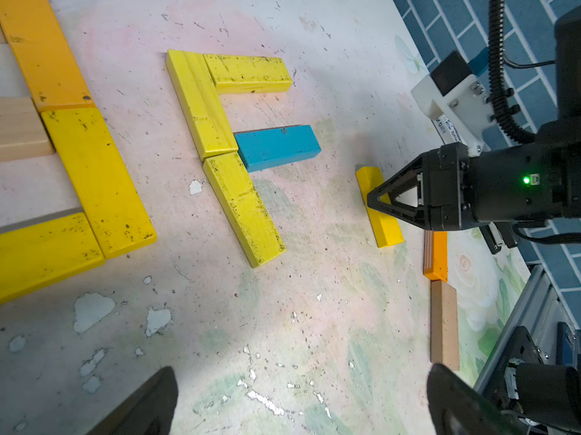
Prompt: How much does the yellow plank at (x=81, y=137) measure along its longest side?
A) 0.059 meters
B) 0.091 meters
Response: B

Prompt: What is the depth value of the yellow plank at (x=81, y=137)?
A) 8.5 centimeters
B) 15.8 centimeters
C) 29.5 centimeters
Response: B

